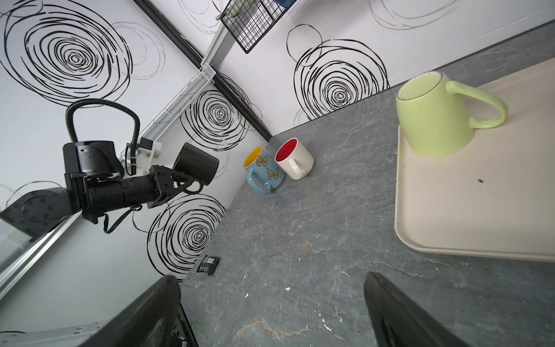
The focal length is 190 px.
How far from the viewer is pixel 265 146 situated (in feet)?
3.327

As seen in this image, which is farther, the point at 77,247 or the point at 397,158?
the point at 77,247

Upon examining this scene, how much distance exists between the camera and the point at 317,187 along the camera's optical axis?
0.479m

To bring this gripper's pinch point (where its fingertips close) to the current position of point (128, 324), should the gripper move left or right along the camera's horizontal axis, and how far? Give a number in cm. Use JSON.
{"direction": "left", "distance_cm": 4.7}

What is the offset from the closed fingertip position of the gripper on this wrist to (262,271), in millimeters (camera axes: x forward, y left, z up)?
(342, 22, -156)

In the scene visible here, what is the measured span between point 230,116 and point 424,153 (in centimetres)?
78.1

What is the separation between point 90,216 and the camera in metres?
0.352

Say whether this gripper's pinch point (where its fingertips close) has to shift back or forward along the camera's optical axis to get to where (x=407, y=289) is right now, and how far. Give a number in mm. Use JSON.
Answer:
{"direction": "forward", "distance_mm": 144}

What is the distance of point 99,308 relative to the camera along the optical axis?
0.611 metres

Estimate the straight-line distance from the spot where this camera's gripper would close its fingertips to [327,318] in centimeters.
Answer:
25.3

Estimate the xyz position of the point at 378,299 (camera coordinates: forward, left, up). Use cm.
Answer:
(8.5, -4.7, -5.2)

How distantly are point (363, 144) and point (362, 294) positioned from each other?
302 mm

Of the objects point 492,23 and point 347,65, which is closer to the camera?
point 492,23

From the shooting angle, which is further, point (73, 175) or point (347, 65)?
point (347, 65)

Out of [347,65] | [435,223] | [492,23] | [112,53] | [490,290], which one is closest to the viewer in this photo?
[490,290]

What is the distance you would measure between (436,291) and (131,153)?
53.4cm

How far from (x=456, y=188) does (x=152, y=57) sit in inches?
38.07

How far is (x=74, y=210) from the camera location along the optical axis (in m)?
0.331

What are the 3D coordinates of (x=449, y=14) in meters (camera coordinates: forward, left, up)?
(0.393, -0.363, 0.300)

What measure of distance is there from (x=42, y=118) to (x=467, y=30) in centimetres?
109.9

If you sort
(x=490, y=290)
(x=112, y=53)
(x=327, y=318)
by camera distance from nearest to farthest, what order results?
(x=490, y=290)
(x=327, y=318)
(x=112, y=53)

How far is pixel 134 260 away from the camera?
2.202 feet

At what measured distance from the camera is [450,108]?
264 mm

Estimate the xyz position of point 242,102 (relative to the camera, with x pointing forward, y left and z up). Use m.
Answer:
(0.939, 0.144, 0.318)

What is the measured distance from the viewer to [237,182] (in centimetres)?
90.8

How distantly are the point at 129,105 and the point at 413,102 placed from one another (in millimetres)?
835

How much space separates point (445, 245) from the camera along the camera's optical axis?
9.32 inches
